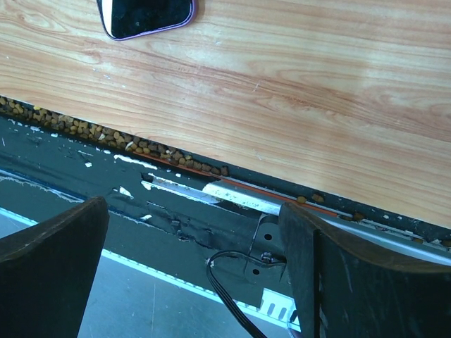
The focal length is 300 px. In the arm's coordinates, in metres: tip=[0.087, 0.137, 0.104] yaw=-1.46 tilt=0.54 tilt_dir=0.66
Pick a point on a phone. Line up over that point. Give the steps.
Phone: at (133, 17)
Where the gripper would land: (234, 143)
Gap right in the picture ~ -0.070 m
Gap up in the picture ~ 0.088 m
Picture right, in the arm's axes = (cos(yaw), sin(yaw)) = (cos(-1.46), sin(-1.46)) = (0.111, -0.994)
Picture up, in the arm's axes = (-sin(yaw), cos(yaw)) = (0.994, 0.111)
Move = gap right * picture right + gap up * picture up = -0.070 * (0.111, -0.994) + 0.088 * (0.994, 0.111) = (0.080, 0.079) m
Target = tip + move = (0.087, 0.137) + (0.080, 0.079) = (0.167, 0.216) m
Length of the move = sqrt(0.080**2 + 0.079**2) = 0.112 m
Lined up to begin with (within 0.02 m)? 0.112 >= 0.02, so no
